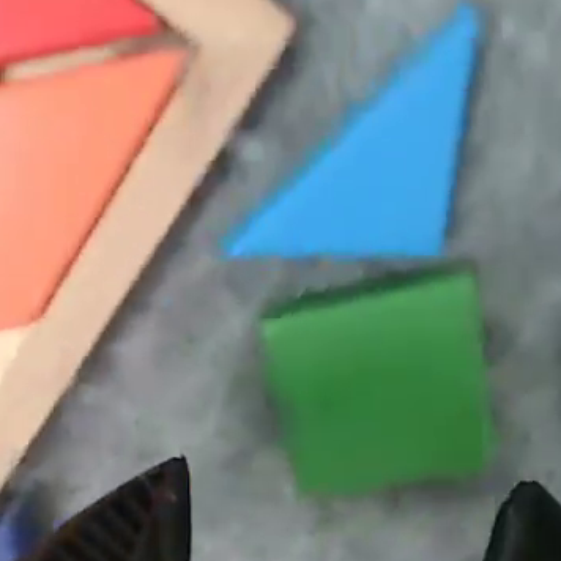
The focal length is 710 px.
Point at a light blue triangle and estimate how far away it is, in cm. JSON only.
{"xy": [372, 174], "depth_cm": 10.5}
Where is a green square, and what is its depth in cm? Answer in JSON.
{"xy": [378, 378], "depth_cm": 12.1}
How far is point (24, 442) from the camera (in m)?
0.126
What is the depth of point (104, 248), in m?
0.110
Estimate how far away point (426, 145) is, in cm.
10.3
